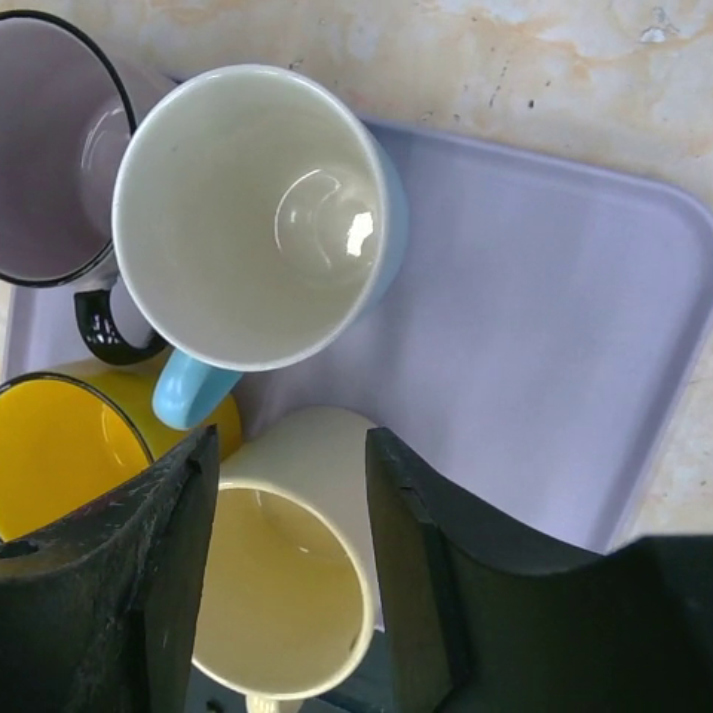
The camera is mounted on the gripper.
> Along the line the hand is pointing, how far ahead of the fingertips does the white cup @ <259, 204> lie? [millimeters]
121
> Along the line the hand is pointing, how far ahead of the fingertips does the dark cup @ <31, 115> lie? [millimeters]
150
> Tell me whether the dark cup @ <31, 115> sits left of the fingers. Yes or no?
Yes.
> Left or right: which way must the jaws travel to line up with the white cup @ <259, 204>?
left
